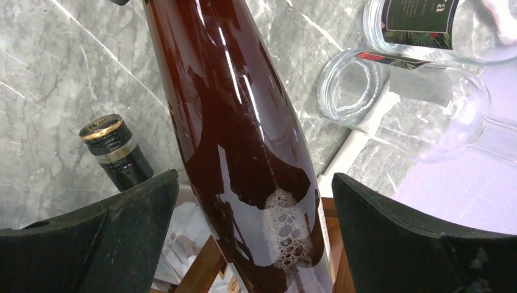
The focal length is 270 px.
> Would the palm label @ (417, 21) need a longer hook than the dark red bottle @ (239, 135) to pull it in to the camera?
yes
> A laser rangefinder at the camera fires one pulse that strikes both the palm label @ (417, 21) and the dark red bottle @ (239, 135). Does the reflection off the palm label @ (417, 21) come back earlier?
no
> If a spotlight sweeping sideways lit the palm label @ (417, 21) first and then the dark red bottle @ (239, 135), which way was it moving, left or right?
left
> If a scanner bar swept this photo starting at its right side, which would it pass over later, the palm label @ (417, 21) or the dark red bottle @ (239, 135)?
the dark red bottle
